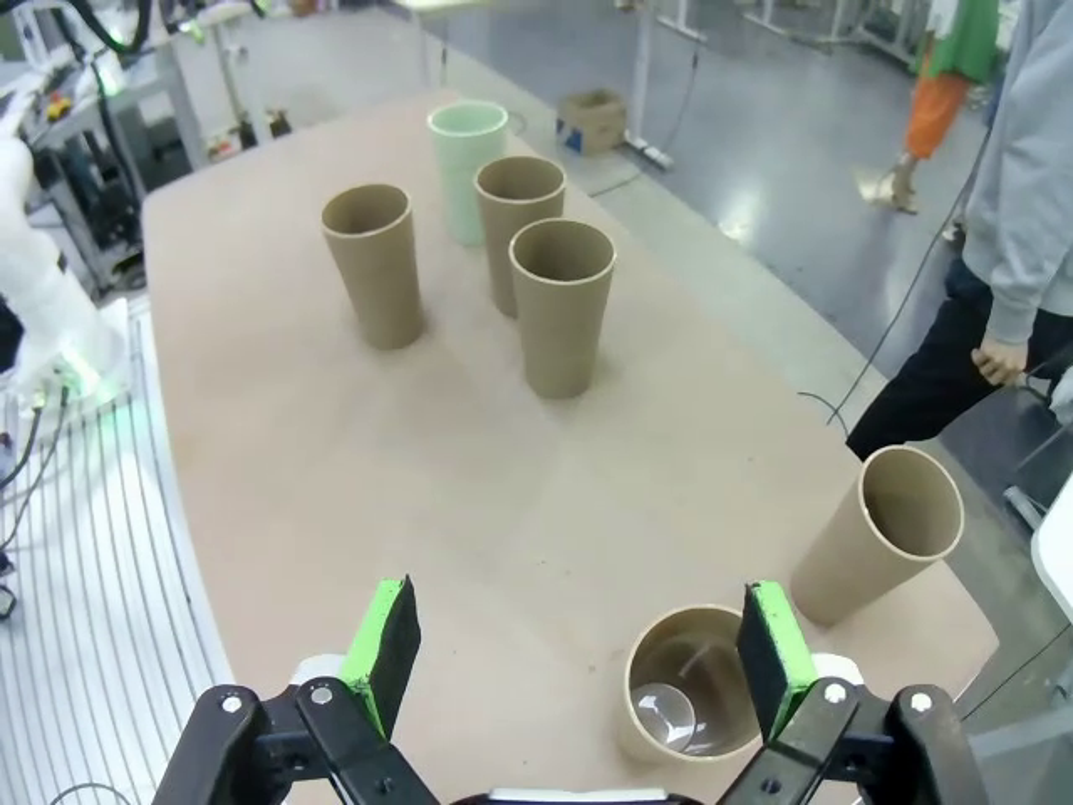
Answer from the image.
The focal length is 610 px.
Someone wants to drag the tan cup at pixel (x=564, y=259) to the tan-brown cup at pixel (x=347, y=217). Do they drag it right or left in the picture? Left
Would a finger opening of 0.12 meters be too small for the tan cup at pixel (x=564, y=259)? Nope
